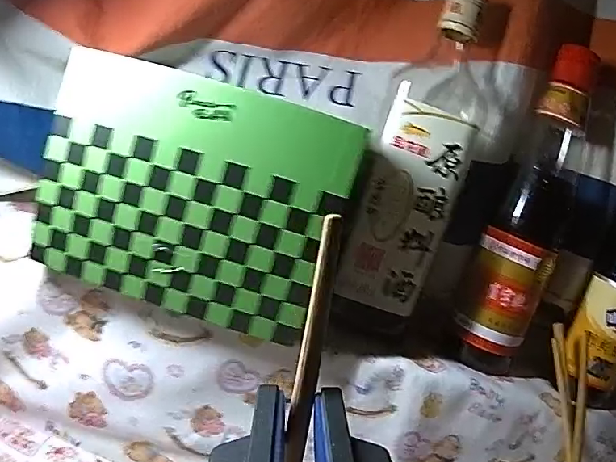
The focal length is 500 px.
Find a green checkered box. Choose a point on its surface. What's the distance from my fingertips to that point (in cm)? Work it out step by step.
Where the fingertips would meet: at (291, 401), depth ≈ 13.1 cm
Green checkered box: at (199, 210), depth ≈ 26.7 cm
Ahead = object depth - fingertip depth = 26.7 - 13.1 = 13.6 cm
Right of the fingertips ≈ -5.1 cm
Down from the fingertips ≈ -6.9 cm
Total distance = √(ahead² + right² + down²) = √(13.6² + (-5.1)² + (-6.9)²) = 16.1 cm
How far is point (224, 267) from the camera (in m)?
0.276
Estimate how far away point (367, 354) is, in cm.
32.0
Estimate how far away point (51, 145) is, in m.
0.257
